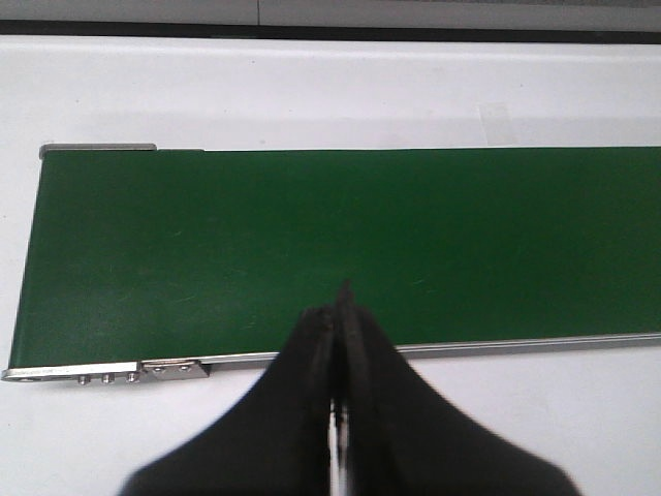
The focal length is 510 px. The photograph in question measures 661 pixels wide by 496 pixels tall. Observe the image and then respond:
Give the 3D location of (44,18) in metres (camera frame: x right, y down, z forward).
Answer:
(-0.264, -0.191, 0.470)

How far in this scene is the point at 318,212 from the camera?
364 millimetres

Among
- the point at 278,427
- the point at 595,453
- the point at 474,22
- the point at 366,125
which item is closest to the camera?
the point at 278,427

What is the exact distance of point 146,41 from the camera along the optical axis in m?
0.483

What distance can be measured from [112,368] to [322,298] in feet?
0.445

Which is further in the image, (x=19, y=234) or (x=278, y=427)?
(x=19, y=234)

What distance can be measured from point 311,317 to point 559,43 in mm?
542

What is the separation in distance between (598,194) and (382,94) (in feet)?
0.692

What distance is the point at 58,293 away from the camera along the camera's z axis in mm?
324

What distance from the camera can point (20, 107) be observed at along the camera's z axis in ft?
1.449

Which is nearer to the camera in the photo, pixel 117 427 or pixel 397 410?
pixel 397 410

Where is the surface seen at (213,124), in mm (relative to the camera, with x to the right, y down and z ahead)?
(-106, -91, 457)

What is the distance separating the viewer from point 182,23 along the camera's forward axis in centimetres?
49.3

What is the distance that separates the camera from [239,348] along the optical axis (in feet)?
1.055

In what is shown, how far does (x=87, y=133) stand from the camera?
0.439 metres

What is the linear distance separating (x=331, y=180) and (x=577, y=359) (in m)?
0.245

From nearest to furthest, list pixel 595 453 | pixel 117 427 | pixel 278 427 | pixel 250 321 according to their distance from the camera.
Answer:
pixel 278 427 < pixel 250 321 < pixel 117 427 < pixel 595 453

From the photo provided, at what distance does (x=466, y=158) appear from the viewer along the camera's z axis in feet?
1.290

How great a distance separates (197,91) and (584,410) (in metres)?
0.421

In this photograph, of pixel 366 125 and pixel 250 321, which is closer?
pixel 250 321

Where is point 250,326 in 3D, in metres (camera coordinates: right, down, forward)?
(-0.052, 0.065, 0.328)

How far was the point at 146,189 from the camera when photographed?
1.171ft

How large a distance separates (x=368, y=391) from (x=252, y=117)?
1.359 ft
